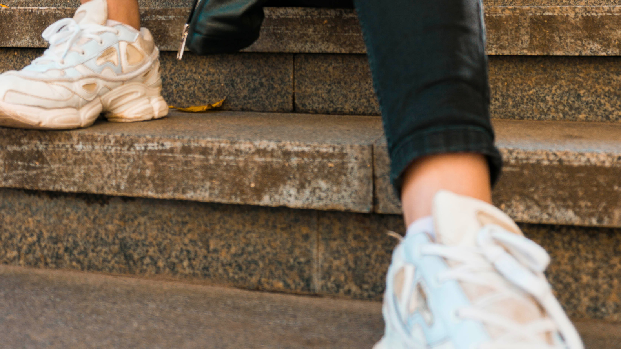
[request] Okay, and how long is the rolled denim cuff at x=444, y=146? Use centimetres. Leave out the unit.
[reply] 9.4
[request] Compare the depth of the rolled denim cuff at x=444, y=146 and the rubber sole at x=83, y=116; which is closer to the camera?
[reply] rolled denim cuff
